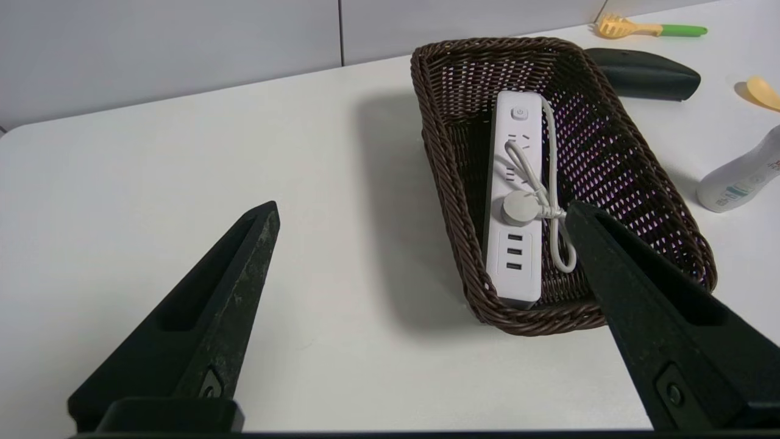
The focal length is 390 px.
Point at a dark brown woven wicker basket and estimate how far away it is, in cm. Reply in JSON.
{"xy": [613, 175], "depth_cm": 38.4}
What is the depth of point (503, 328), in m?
0.27
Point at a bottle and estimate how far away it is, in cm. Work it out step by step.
Pixel: (729, 186)
Edges: (736, 159), (758, 190)
Size in pixels = sqrt((758 - 736)^2 + (190 - 159)^2) = 38 px
Physical size: about 3.8 cm
Distance from the camera = focal length * physical size / size in pixels = 390 * 3.8 / 38 = 39.0 cm
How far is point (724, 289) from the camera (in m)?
0.41
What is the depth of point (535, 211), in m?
0.35
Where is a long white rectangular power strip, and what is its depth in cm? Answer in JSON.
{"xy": [513, 242], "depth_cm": 35.6}
